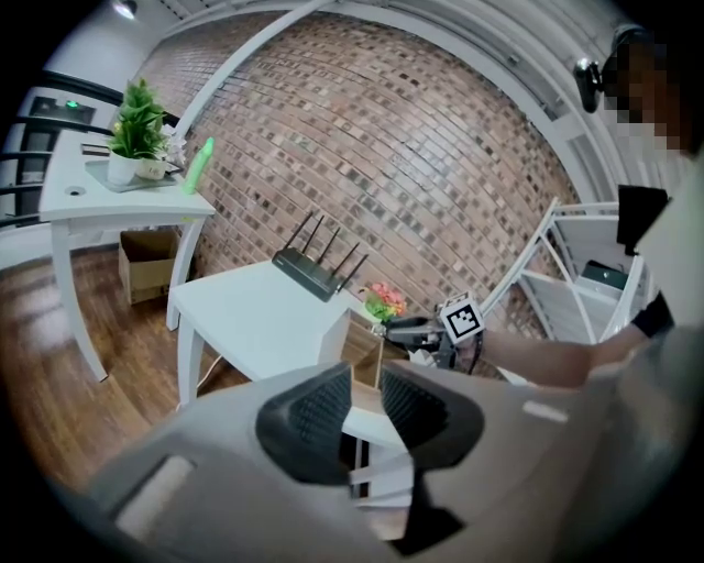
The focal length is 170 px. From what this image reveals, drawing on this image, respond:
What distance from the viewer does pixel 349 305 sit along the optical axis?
687 millimetres

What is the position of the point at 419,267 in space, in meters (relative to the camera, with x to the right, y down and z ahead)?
(0.303, -0.056, 0.754)

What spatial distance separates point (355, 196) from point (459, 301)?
2.051 feet

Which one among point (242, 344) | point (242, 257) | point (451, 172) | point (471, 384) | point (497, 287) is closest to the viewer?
point (471, 384)

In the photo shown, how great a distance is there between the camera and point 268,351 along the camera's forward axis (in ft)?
0.894

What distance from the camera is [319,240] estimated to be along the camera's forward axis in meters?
0.757

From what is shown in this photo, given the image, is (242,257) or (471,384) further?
(242,257)

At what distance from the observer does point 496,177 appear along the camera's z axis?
0.612 meters

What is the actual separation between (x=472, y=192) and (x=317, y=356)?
0.928 metres

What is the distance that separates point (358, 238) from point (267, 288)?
0.464 metres

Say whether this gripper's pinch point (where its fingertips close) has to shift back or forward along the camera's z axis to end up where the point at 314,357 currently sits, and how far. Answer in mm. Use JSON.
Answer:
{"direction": "forward", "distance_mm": 226}

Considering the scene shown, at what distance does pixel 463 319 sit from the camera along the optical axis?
26.2 centimetres

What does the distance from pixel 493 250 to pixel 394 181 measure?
0.606m

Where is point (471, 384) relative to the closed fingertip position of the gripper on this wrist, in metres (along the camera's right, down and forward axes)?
(0.046, -0.005, -0.050)

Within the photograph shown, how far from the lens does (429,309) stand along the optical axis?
2.618ft

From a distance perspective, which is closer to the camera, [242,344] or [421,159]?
[242,344]

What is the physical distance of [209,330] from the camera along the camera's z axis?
0.213 metres

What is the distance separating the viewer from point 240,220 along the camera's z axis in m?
0.755

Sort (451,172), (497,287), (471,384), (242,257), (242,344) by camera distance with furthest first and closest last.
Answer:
(242,257) > (497,287) > (451,172) > (242,344) > (471,384)

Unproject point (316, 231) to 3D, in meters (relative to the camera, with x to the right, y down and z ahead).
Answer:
(-0.184, -0.226, 0.748)

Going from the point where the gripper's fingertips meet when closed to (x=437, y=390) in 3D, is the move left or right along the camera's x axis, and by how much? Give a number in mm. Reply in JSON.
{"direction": "right", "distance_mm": 28}

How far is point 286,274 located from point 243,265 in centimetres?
47.8

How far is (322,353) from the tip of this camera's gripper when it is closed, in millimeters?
266

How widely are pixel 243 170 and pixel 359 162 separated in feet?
2.009

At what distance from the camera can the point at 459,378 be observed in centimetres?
6.9

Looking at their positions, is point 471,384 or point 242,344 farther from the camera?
point 242,344

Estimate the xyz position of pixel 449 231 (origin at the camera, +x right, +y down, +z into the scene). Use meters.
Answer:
(0.440, -0.227, 0.704)
